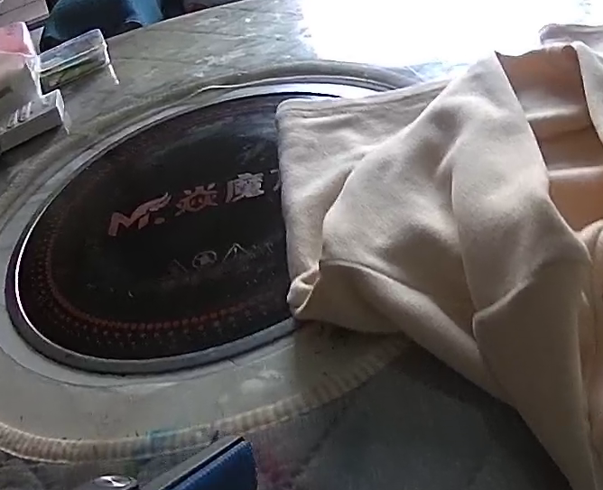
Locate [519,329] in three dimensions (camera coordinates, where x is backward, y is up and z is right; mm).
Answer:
(-180, -24, 60)

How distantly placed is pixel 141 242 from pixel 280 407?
5.53 inches

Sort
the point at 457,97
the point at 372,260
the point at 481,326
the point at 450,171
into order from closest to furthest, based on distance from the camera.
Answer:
the point at 481,326 < the point at 372,260 < the point at 450,171 < the point at 457,97

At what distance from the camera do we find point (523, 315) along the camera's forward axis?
18.0cm

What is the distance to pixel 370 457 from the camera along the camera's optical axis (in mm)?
204

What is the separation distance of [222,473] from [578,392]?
0.101 meters

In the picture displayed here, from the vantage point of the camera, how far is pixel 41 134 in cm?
47.2

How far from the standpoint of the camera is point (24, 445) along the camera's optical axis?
9.56 inches

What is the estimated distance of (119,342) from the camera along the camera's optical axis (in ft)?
0.917

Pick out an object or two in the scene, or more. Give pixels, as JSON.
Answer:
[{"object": "round black glass inset", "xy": [154, 234]}, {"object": "cream garment", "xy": [588, 225]}]

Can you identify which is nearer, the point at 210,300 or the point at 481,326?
the point at 481,326

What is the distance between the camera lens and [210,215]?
0.338 metres

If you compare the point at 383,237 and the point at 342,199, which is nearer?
the point at 383,237

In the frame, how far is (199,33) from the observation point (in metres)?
0.565

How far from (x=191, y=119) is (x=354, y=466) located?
11.28 inches

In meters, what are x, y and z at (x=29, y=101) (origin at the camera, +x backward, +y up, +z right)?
(-0.494, 0.111, -0.220)

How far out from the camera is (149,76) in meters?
0.512

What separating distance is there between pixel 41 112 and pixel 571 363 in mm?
417
